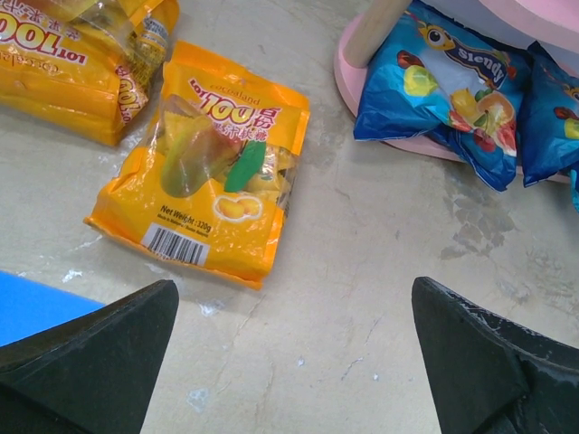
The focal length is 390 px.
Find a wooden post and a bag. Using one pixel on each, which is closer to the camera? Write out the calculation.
Wooden post: pixel (364, 41), depth: about 37.1 cm
Bag: pixel (193, 202), depth: about 27.1 cm
Comparison: 27.1 < 37.1
Closer: bag
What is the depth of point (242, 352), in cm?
31.4
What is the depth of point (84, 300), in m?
0.287
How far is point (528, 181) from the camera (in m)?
0.406
